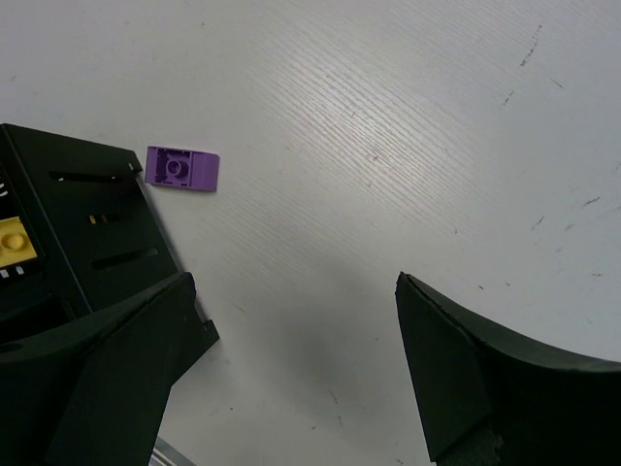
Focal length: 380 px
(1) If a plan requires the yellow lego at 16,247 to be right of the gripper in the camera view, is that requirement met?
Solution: No
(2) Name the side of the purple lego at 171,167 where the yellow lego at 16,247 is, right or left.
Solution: Left
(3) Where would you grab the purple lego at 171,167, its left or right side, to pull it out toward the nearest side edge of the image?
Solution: Left
